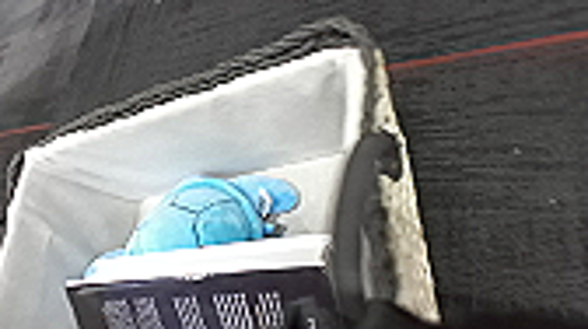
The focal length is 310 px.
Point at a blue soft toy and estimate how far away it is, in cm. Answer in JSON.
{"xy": [211, 215], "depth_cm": 31.0}
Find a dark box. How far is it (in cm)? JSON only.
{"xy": [194, 299], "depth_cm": 22.4}
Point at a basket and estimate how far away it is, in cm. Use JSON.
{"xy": [218, 131], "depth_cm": 29.3}
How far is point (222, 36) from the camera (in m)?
0.529
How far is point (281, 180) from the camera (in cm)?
35.1
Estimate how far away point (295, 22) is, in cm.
45.9
